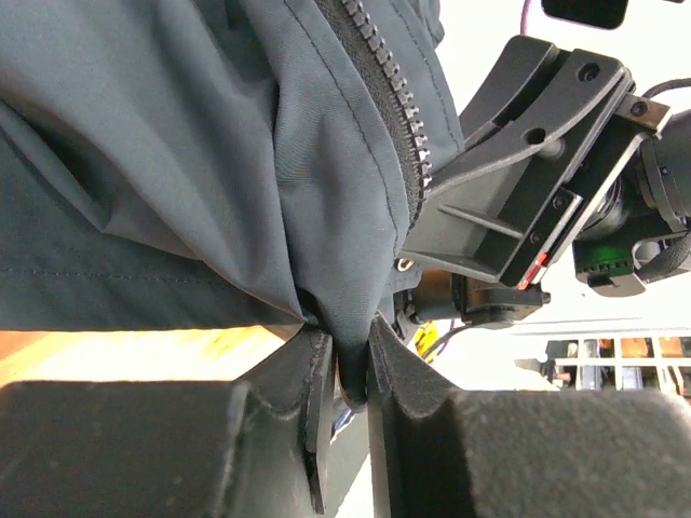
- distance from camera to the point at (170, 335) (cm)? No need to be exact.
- approximately 25 centimeters
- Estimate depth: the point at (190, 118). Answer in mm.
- approximately 107 millimeters
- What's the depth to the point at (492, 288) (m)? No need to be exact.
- approximately 0.42 meters
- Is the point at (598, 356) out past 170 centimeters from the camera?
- yes
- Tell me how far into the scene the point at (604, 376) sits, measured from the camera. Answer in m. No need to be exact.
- approximately 4.10 meters
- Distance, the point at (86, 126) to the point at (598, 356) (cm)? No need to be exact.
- approximately 500 centimeters
